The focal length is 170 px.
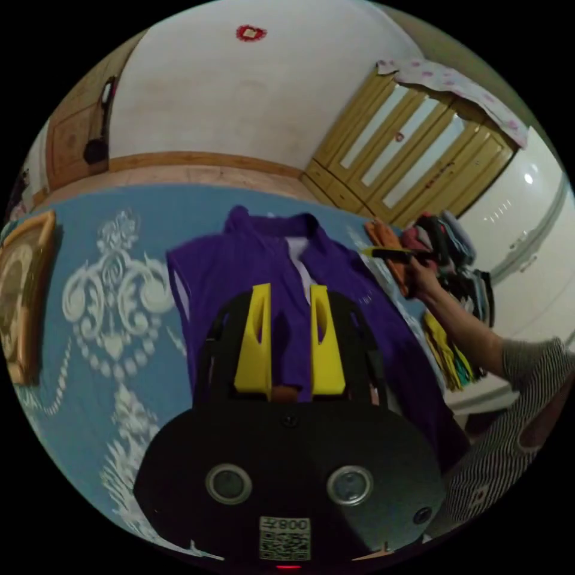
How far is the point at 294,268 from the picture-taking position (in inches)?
13.60

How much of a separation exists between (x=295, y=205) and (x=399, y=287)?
514 mm

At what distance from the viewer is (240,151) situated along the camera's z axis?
1.44 m

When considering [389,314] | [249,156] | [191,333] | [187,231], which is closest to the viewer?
[191,333]

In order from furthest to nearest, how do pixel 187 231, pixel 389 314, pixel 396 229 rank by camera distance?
pixel 396 229, pixel 389 314, pixel 187 231

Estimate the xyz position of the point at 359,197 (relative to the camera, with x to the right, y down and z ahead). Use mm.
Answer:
(745, -1047, 1576)

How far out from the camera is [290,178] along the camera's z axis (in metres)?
2.05

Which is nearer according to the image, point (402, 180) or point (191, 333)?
point (191, 333)

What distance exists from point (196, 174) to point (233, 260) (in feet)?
5.57

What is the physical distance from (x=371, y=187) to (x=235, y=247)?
71.62 inches

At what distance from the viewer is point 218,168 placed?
1.46 meters

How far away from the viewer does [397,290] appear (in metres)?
0.59

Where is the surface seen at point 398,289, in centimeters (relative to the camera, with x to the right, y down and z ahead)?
(42.9, -1.5, 59.8)

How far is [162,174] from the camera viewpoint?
1.06 m

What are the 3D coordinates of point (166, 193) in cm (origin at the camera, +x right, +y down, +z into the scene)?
(-31.5, -25.2, 30.9)

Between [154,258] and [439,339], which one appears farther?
[439,339]

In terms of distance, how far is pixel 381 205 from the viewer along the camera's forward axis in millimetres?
1417

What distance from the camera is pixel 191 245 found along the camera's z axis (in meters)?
0.25

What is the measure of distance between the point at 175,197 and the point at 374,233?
0.78 meters

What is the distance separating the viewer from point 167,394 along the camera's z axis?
0.533 ft

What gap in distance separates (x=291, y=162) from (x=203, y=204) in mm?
2169

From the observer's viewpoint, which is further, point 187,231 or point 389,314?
point 389,314

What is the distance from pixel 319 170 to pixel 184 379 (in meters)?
2.49
